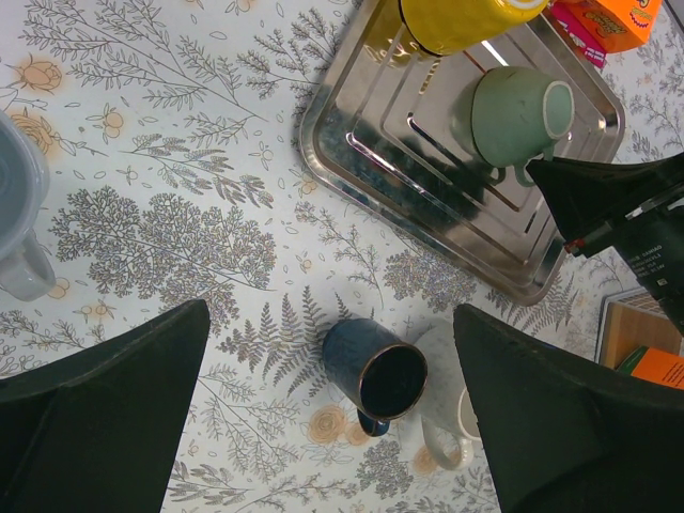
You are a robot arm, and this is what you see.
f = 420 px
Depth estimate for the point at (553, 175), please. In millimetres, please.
375 mm
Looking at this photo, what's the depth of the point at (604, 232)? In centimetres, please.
33.1 cm
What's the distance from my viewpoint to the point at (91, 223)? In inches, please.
11.1 in
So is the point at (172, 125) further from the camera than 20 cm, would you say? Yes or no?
yes
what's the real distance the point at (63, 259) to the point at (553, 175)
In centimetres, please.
39.8 cm
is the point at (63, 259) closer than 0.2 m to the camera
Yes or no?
no
